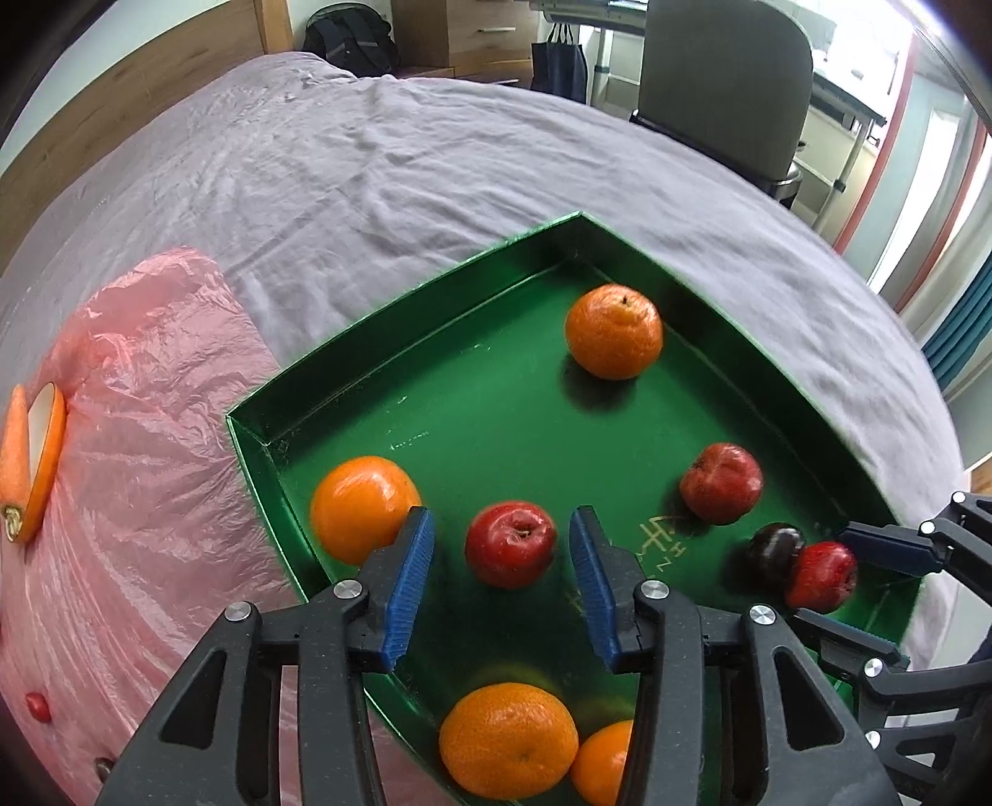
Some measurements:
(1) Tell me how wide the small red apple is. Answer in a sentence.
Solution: The physical width of the small red apple comes out to 0.029 metres.
